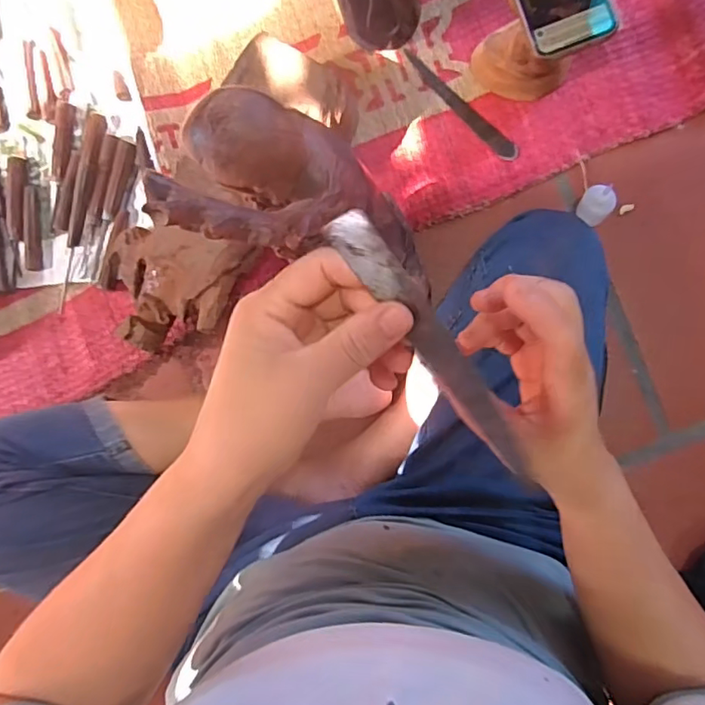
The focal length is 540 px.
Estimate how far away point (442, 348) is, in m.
0.25
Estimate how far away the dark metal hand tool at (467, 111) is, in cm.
67.4
